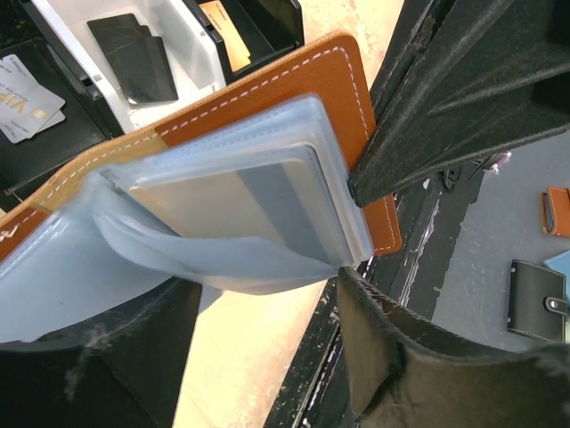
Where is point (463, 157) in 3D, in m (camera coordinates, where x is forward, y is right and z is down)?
(0.119, 0.060, -0.021)

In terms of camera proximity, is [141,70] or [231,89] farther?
[141,70]

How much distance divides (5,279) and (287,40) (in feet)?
1.38

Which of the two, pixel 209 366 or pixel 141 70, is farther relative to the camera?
pixel 141 70

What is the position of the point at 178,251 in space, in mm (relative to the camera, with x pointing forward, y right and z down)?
(107, -34, 10)

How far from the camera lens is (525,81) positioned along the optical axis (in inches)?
4.06

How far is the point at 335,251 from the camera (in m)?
0.14

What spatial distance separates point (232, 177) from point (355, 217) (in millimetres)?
51

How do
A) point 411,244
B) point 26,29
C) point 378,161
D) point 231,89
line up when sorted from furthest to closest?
point 411,244 → point 26,29 → point 378,161 → point 231,89

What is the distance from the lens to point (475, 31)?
89 millimetres

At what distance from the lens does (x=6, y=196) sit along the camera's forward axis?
0.953 ft

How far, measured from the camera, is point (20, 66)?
1.154 feet

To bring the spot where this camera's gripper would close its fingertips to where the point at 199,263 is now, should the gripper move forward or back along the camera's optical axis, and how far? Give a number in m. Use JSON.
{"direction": "back", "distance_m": 0.033}

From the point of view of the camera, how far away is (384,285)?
441 mm

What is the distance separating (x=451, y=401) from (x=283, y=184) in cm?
6.5

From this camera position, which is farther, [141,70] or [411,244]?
[411,244]

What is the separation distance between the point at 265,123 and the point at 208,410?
352mm

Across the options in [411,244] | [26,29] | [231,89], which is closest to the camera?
[231,89]

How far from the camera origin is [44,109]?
0.35 m

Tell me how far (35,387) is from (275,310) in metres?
0.35

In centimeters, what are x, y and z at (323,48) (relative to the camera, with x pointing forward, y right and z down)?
(8.3, 0.8, -4.1)

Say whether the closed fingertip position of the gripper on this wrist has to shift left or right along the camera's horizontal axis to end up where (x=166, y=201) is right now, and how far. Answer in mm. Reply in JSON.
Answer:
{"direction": "left", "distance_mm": 27}

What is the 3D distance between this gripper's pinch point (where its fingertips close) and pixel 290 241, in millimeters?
29

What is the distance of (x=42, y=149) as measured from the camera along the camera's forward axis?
34.4cm

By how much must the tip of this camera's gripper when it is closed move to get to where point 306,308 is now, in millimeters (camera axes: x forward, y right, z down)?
(258, 28, 83)

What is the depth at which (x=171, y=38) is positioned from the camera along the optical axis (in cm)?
39.5

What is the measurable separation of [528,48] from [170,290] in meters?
0.13
